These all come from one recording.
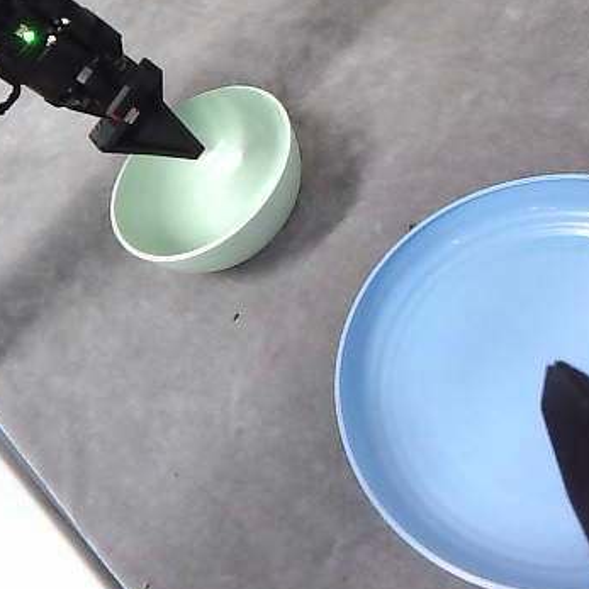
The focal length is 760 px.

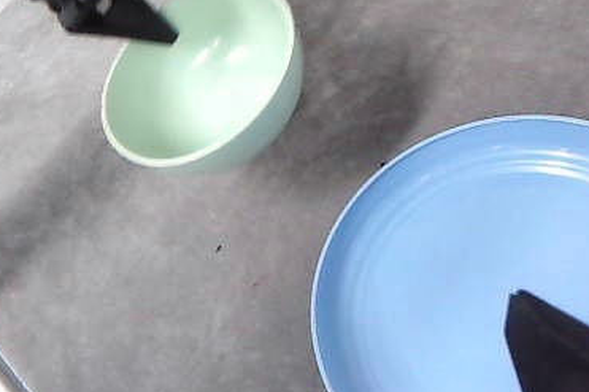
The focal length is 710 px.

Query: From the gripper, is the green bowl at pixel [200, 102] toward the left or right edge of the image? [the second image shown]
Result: Left
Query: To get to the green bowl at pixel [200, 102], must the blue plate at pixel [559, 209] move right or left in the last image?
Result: Left
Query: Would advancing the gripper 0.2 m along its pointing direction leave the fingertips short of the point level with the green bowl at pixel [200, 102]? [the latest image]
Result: Yes
